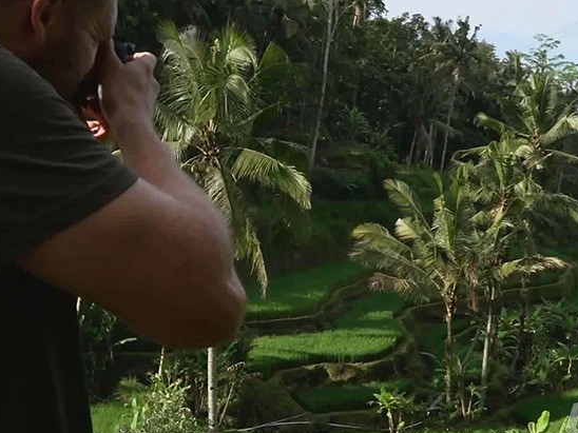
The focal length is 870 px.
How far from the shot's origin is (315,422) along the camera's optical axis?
17329 millimetres

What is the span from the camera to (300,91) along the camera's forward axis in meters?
30.3

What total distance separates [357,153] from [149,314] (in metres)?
30.5

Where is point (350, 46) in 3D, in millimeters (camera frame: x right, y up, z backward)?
(2365, 6539, -33405)

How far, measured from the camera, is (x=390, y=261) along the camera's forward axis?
18.0m

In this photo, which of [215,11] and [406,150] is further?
[406,150]

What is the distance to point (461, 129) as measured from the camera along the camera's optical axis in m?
38.3

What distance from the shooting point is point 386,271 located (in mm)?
23128

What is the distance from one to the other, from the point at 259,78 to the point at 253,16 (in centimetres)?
1585

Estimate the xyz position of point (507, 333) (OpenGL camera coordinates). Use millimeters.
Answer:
(5737, -3069, -23452)

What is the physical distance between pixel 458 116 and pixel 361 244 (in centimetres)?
2017

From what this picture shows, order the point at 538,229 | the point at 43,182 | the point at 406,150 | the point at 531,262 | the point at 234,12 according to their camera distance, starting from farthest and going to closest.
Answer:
the point at 406,150, the point at 234,12, the point at 538,229, the point at 531,262, the point at 43,182

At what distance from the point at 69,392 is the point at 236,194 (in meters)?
11.2

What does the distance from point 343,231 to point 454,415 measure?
32.8ft

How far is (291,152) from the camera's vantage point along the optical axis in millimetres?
12516

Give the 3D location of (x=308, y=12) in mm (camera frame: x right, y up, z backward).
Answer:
(664, 6987, -29487)

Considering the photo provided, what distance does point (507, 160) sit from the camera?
2087cm

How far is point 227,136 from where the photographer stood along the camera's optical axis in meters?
12.0

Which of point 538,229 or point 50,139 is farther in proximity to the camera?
point 538,229

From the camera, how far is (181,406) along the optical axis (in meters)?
12.5

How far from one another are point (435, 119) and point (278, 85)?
24.4 meters

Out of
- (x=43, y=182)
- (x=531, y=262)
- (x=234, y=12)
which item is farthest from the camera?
(x=234, y=12)

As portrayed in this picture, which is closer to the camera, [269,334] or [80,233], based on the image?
[80,233]
